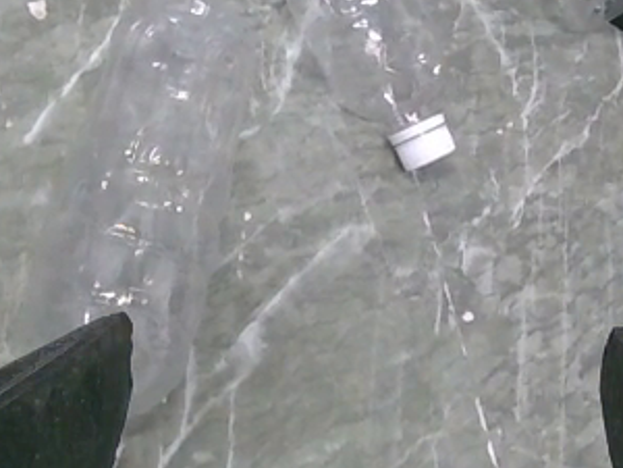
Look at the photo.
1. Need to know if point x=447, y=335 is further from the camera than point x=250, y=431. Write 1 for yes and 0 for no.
1
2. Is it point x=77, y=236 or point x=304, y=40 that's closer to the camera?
I'd say point x=77, y=236.
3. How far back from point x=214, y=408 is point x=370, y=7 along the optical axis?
It's 0.11 m deeper.
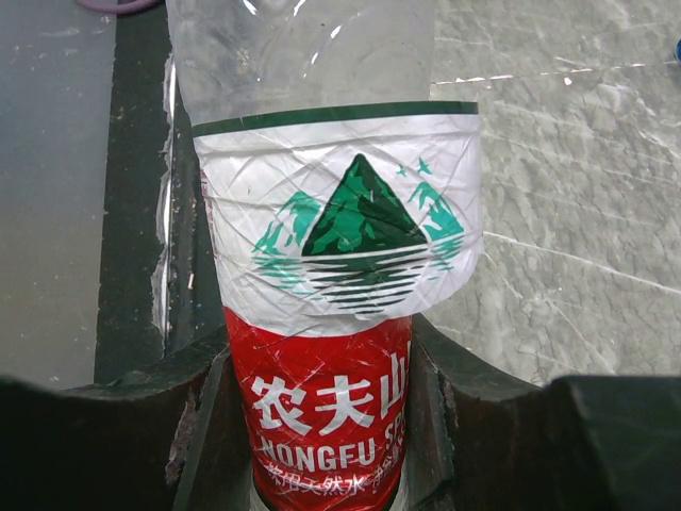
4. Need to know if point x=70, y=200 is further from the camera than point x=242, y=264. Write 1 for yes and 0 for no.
1
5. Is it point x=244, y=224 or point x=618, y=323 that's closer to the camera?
I'd say point x=244, y=224.
